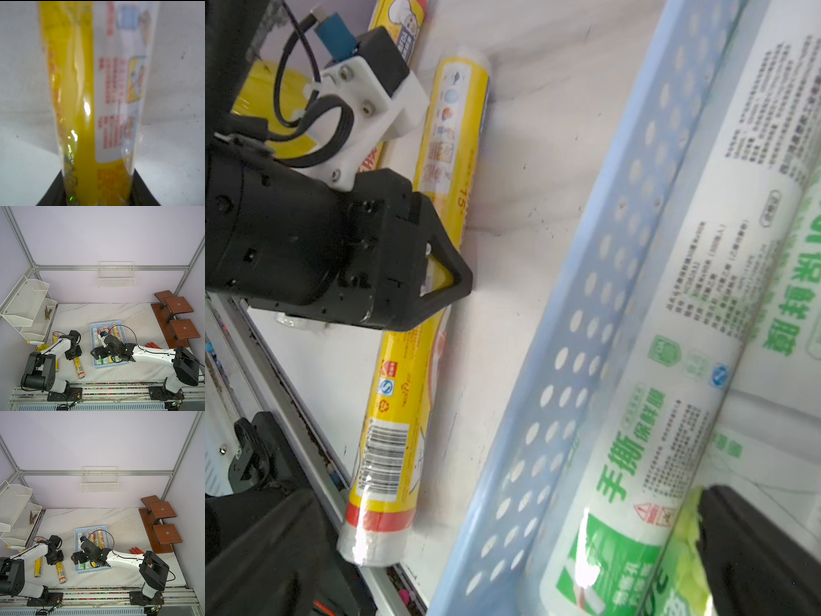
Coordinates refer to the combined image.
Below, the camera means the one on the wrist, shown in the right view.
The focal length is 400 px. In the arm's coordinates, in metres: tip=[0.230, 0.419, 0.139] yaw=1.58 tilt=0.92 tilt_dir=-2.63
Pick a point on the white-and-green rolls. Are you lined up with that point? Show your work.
White-and-green rolls: pixel (682, 367)
Where the gripper would land if it went straight down: (610, 476)
Gap right in the image ≈ 0.030 m
Gap up in the image ≈ 0.037 m
Image right, in the arm's axes = (cos(yaw), sin(yaw)) = (cos(1.58), sin(1.58)) = (-0.009, 1.000)
Image up, in the arm's axes = (-sin(yaw), cos(yaw)) = (-1.000, -0.009)
Move = gap right · image right + gap up · image up = 0.030 · (-0.009, 1.000) + 0.037 · (-1.000, -0.009) = (-0.037, 0.030) m
New position = tip + move = (0.230, 0.419) + (-0.037, 0.030) = (0.193, 0.449) m
Length of the move = √((-0.037)² + 0.030²) = 0.048 m
Lined up (within 0.02 m)? 0.048 ≥ 0.02, so no
